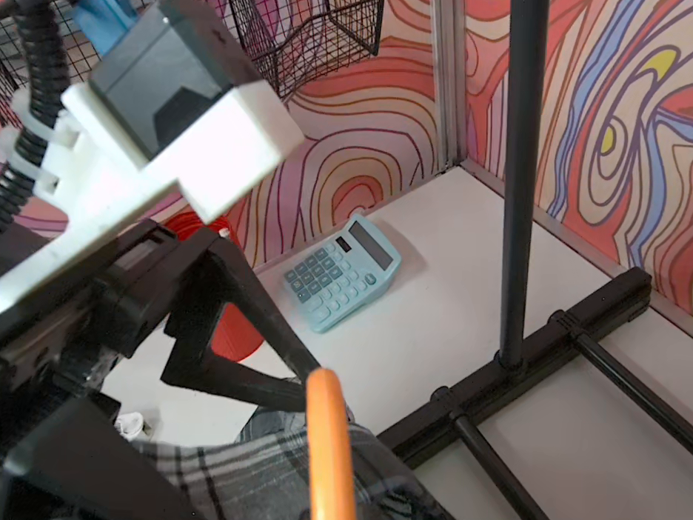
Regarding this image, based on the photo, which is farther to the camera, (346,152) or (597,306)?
(346,152)

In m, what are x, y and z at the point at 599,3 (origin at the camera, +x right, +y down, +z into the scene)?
(0.272, -0.258, 0.530)

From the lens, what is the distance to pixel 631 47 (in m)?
0.521

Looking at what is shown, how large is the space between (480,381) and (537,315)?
13.2 centimetres

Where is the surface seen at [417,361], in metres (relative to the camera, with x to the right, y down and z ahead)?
(0.082, 0.111, 0.584)

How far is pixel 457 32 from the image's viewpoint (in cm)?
72.2

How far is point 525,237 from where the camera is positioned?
40.4 cm

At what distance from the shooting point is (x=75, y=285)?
6.18 inches

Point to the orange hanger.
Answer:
(326, 444)

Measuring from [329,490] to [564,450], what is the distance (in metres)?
0.483

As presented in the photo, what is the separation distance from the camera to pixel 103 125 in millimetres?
127

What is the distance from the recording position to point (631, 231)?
61.8cm

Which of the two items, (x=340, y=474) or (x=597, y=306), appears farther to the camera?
(x=597, y=306)

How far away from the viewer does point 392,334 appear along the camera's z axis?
616mm

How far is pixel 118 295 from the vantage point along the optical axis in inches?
6.56

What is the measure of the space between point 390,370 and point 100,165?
1.590 feet

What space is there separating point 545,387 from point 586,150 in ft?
0.951
